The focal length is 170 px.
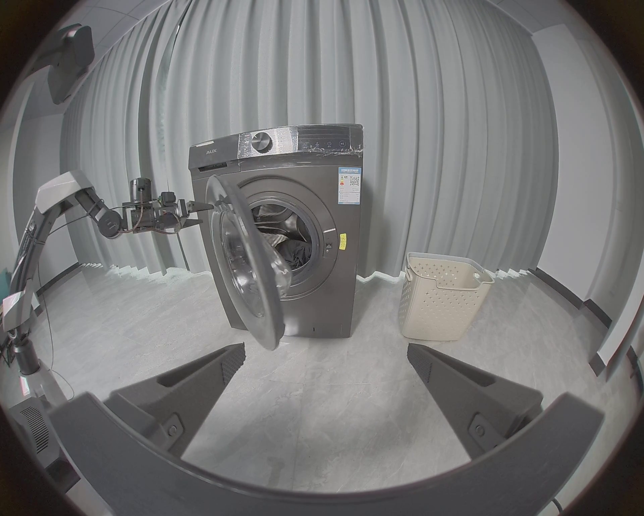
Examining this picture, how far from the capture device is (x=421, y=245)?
116.8cm

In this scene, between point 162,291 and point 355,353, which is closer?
point 355,353

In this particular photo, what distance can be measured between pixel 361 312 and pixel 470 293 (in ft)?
1.832

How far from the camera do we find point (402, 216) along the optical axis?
1.085 m

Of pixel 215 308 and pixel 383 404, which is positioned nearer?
pixel 383 404

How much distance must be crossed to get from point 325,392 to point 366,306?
548 mm

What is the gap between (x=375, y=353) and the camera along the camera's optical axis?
684mm

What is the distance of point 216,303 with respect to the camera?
0.991 m

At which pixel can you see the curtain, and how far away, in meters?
[435,134], 0.816 meters

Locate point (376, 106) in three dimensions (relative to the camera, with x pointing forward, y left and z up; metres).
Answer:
(0.781, -0.312, 0.865)

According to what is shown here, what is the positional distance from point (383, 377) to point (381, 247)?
859 millimetres

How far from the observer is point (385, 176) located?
3.326 ft

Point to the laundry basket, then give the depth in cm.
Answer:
(439, 305), 62.6 cm

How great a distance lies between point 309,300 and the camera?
67.2 cm

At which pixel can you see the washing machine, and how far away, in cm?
(342,295), 65.3 cm

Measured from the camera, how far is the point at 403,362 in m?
0.629

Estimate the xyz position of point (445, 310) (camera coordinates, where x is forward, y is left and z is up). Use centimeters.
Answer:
(62.7, -52.2, -22.3)

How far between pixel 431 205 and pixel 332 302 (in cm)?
94.5

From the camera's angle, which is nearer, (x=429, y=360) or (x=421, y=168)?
(x=429, y=360)

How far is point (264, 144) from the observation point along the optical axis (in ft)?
1.419

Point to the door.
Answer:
(244, 263)
